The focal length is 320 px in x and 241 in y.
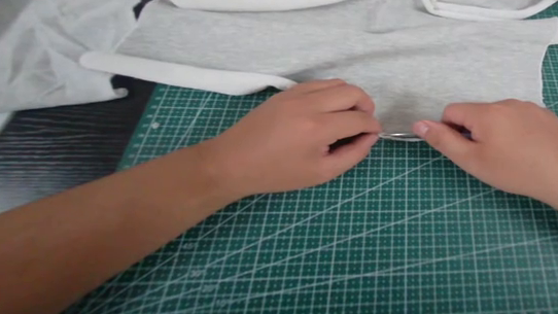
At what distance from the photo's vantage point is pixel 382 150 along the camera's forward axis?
0.266 meters

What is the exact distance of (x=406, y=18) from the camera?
0.266m

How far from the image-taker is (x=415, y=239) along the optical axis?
0.251 meters

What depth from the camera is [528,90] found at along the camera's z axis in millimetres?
235

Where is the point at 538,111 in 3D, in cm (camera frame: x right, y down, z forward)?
(17.4, -3.1, 18.0)

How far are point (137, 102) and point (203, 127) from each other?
6.3cm

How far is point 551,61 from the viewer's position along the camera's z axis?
0.234 meters

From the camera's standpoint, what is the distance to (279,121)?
22.2cm

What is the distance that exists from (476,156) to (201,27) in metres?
0.282

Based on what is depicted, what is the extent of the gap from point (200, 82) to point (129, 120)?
2.72 inches

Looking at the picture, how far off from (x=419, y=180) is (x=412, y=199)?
0.062ft

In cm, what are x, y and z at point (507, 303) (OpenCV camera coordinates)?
(15.6, 13.9, 23.1)

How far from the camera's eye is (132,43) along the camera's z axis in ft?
1.090

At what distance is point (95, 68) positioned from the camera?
321 millimetres

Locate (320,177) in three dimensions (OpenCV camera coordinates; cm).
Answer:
(2.8, 1.9, 23.9)

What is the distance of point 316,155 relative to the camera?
0.225 meters

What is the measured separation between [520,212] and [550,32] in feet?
0.716
